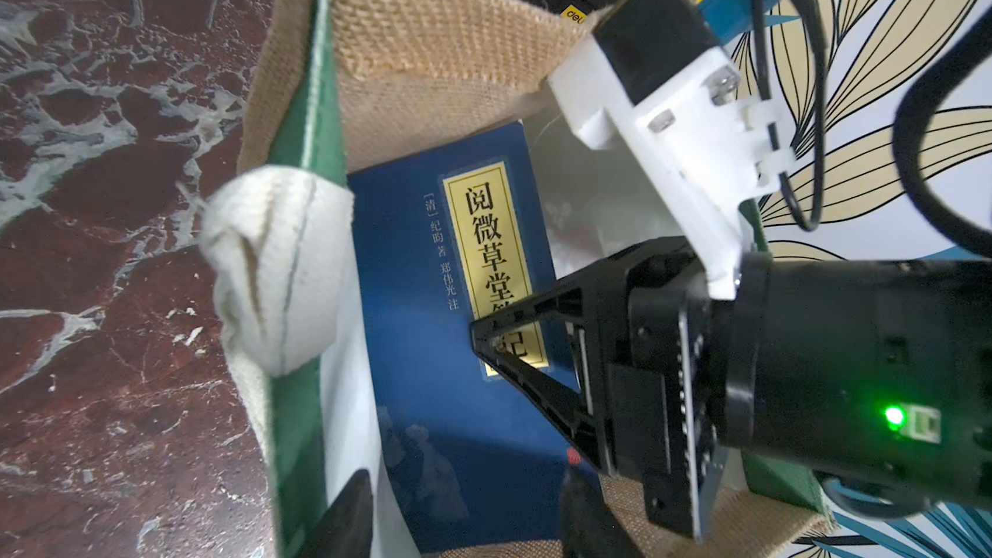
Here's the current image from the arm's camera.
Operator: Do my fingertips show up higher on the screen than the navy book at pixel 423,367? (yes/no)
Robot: No.
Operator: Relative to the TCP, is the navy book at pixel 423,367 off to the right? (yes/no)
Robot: No.
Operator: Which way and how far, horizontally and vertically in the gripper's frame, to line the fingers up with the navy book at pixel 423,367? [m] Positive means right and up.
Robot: (-0.020, -0.040)
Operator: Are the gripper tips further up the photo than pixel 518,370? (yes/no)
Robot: No.
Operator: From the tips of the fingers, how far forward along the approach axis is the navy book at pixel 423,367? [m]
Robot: 0.084
